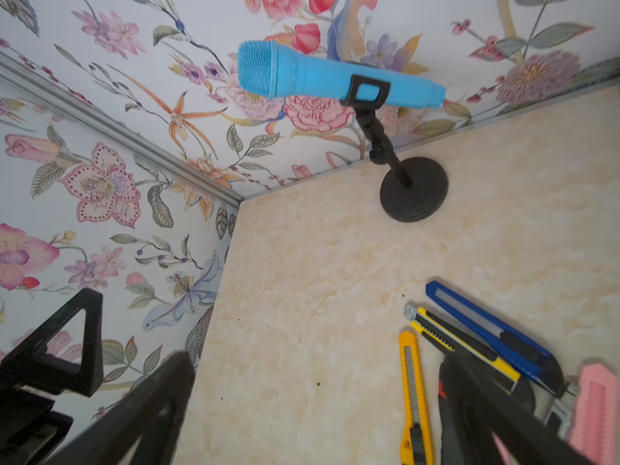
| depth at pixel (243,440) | 48.3 centimetres |
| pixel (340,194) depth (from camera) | 55.0 centimetres |
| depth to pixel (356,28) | 33.1 centimetres |
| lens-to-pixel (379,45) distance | 34.4 centimetres |
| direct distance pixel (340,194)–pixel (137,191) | 47.0 centimetres |
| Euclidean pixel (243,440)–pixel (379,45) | 63.9 centimetres |
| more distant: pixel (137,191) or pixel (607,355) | Pixel (137,191) |
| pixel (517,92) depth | 36.9 centimetres |
